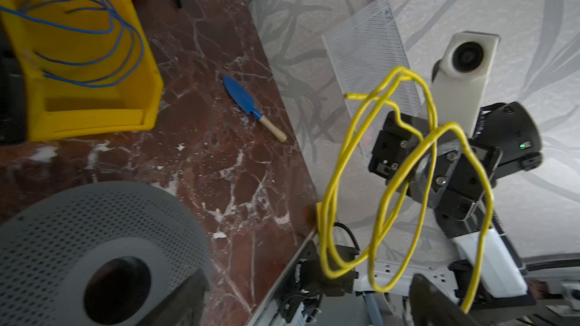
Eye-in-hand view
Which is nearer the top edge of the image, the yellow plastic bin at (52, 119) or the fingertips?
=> the yellow plastic bin at (52, 119)
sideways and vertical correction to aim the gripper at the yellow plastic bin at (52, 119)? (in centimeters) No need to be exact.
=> 25 centimetres left; 2 centimetres up
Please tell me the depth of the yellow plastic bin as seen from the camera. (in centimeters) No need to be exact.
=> 23 centimetres
